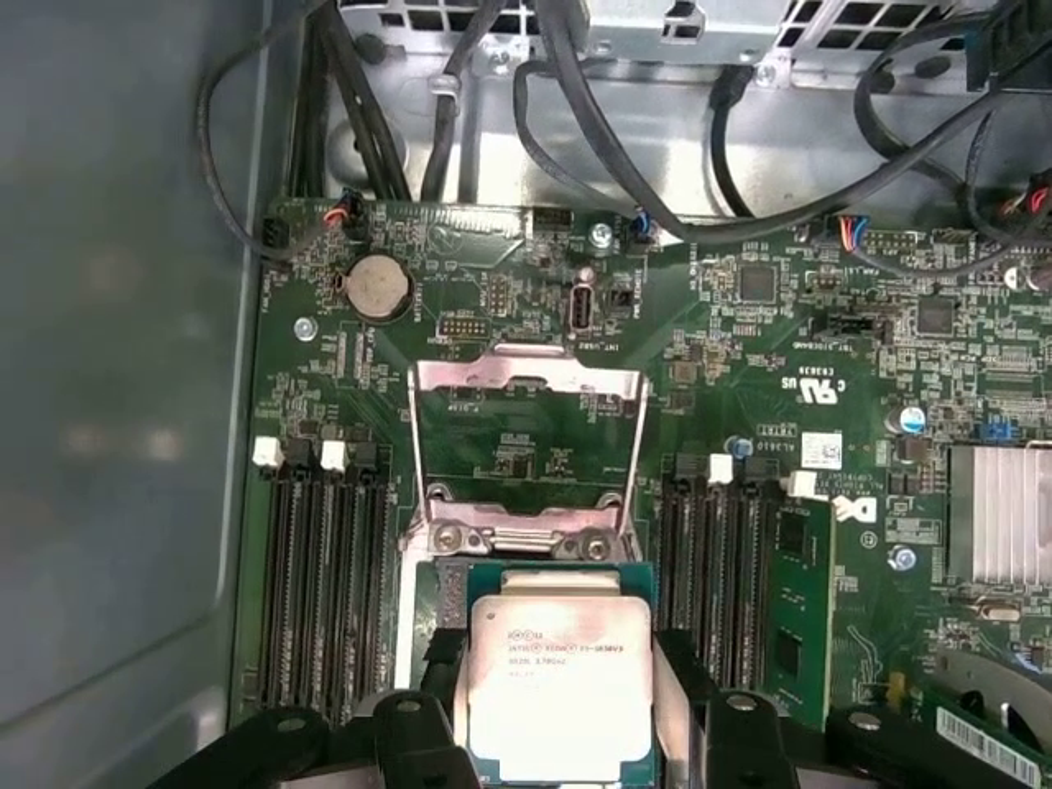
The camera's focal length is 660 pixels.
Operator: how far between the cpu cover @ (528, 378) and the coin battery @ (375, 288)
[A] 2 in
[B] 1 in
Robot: A
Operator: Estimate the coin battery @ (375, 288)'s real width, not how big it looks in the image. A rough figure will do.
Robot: 1 in
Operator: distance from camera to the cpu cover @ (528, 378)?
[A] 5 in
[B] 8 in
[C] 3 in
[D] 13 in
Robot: B
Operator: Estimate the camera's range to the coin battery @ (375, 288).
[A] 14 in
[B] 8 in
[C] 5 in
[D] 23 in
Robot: B
